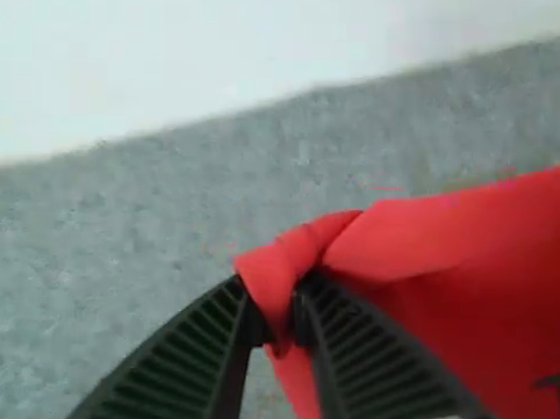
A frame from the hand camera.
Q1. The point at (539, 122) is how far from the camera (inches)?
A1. 11.6 in

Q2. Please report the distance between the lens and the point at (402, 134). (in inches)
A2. 12.8 in

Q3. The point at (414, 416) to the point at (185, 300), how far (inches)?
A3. 9.8 in

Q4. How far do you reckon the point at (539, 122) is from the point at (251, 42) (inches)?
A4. 7.3 in

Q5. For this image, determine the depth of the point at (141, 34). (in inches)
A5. 13.5 in

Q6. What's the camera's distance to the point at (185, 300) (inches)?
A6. 12.5 in

